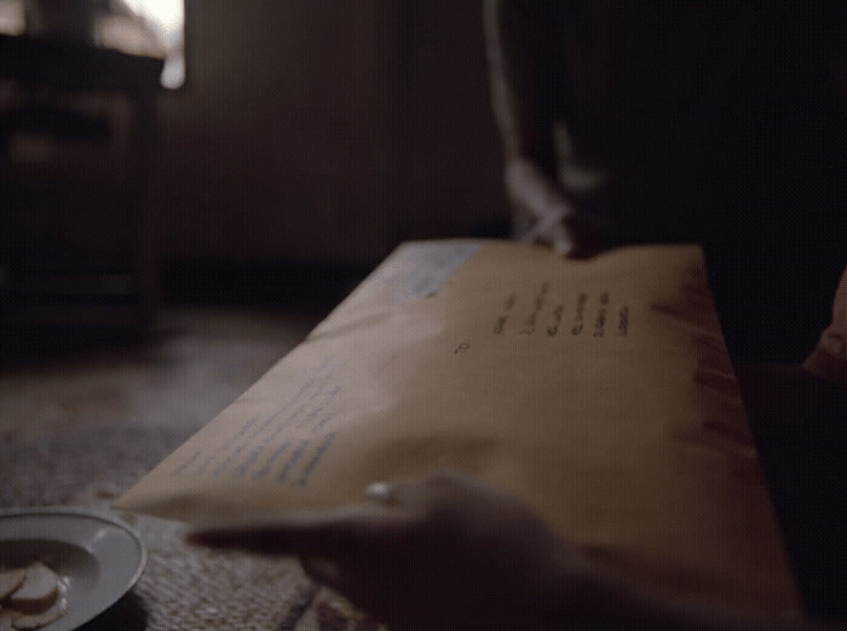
| the manila envelope located at <513, 411> depth from viewpoint | 19.0 inches |
